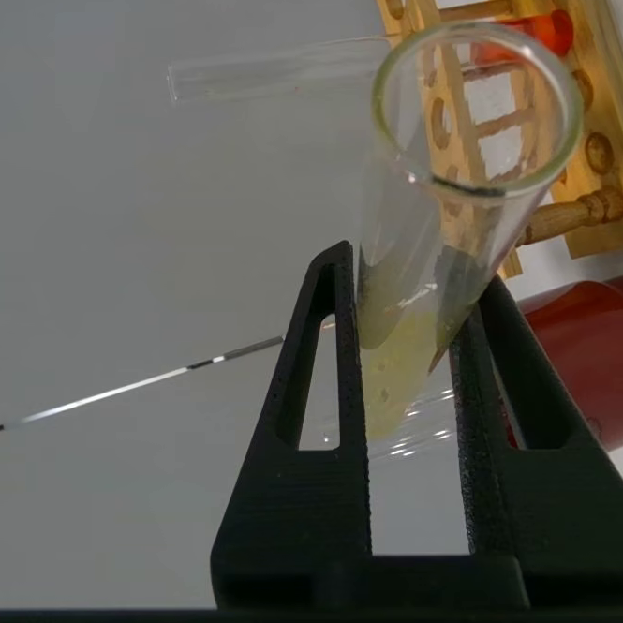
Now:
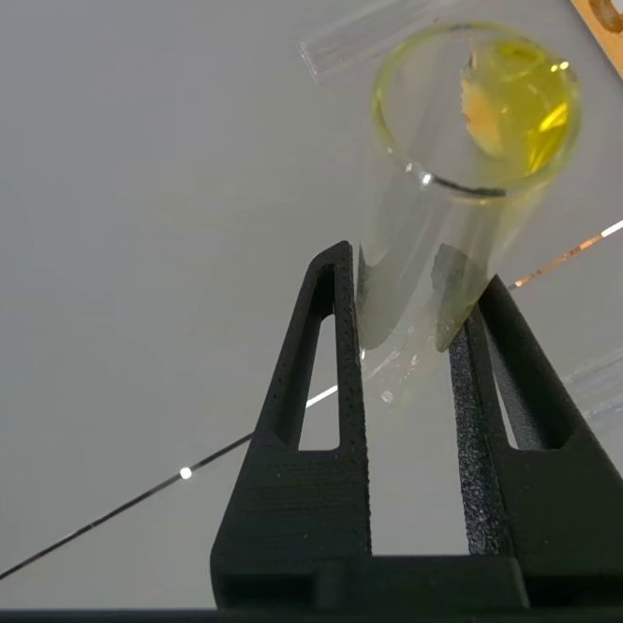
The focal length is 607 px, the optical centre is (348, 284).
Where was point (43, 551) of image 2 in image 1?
out of view
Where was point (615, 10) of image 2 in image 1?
[444, 130]
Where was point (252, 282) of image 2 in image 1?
[45, 268]
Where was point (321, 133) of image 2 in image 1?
[160, 141]
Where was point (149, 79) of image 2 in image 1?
out of view
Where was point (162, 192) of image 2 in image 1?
out of view
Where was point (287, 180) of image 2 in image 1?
[111, 176]
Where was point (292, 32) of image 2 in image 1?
[156, 35]
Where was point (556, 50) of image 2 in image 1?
hidden
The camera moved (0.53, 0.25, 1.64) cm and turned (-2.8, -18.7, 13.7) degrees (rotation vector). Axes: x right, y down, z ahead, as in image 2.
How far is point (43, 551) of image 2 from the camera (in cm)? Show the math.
In image 1: out of view, so can't triangulate
Depth ~ 45.3 cm
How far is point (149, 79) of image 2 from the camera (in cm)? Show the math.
In image 1: out of view, so can't triangulate
Depth ~ 45.0 cm
